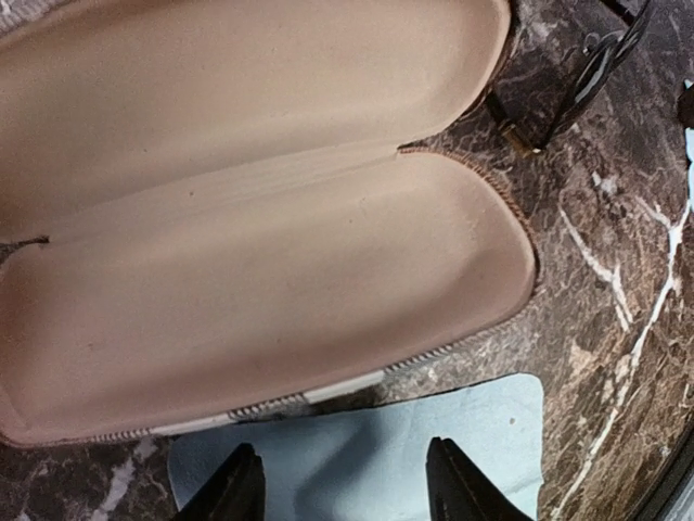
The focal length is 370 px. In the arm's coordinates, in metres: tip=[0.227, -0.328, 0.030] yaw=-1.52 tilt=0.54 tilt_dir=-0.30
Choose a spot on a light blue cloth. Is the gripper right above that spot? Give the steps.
Light blue cloth: at (350, 466)
Spot straight below the gripper: (335, 436)
Gap right in the picture ≈ 0.004 m
Gap up in the picture ≈ -0.011 m
Picture right, in the arm's axes = (cos(yaw), sin(yaw)) = (cos(-1.52), sin(-1.52)) = (0.051, -0.999)
Picture up, in the arm's axes = (-sin(yaw), cos(yaw)) = (0.999, 0.051)
Move = gap right × picture right + gap up × picture up = 0.004 × (0.051, -0.999) + (-0.011) × (0.999, 0.051) = (-0.011, -0.005) m
New position = tip + move = (0.227, -0.328) + (-0.011, -0.005) = (0.216, -0.333) m
Length of the move = √((-0.011)² + (-0.005)²) = 0.012 m
Lined up (within 0.02 m)? 0.012 < 0.02, so yes
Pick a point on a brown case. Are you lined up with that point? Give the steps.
Brown case: at (249, 257)
Spot straight below the gripper: (335, 436)
Gap right in the picture ≈ -0.025 m
Gap up in the picture ≈ 0.056 m
Picture right, in the arm's axes = (cos(yaw), sin(yaw)) = (cos(-1.52), sin(-1.52)) = (0.051, -0.999)
Picture up, in the arm's axes = (-sin(yaw), cos(yaw)) = (0.999, 0.051)
Move = gap right × picture right + gap up × picture up = -0.025 × (0.051, -0.999) + 0.056 × (0.999, 0.051) = (0.055, 0.028) m
New position = tip + move = (0.227, -0.328) + (0.055, 0.028) = (0.282, -0.300) m
Length of the move = √(0.055² + 0.028²) = 0.062 m
Lined up (within 0.02 m)? 0.062 ≥ 0.02, so no
